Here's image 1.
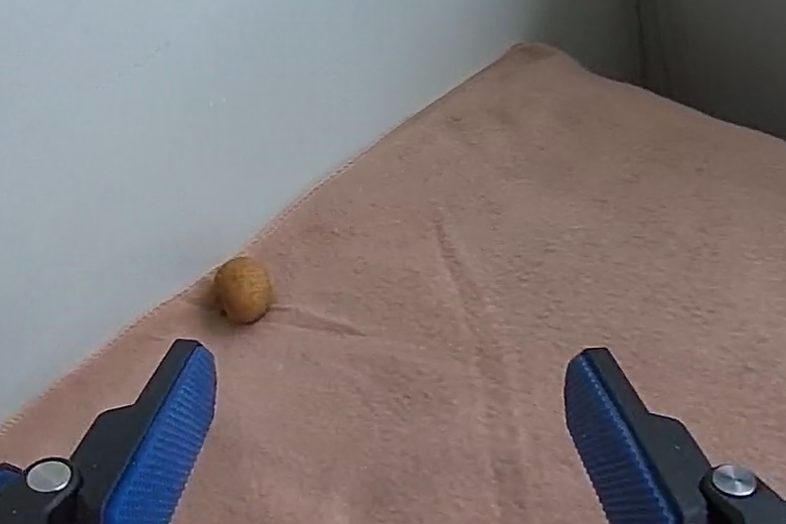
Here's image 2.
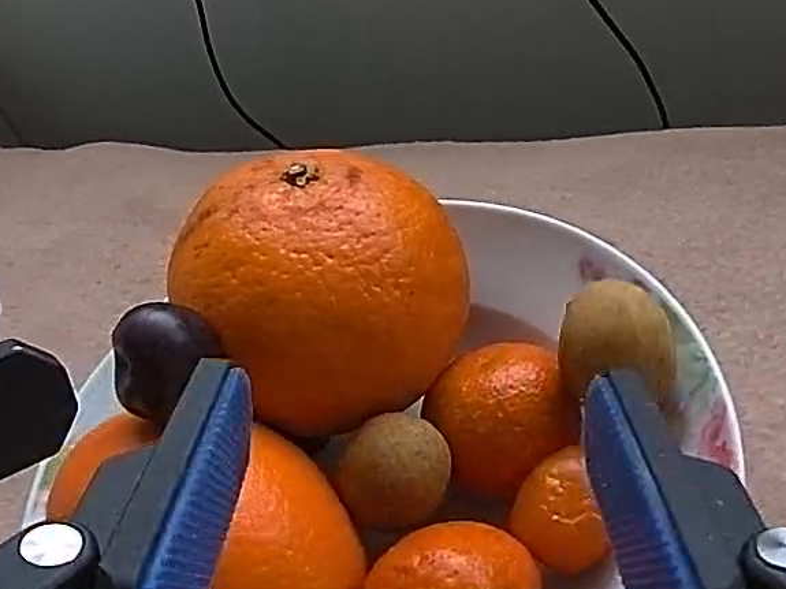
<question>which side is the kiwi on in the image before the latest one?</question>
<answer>Left</answer>
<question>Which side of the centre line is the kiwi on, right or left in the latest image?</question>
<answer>Right</answer>
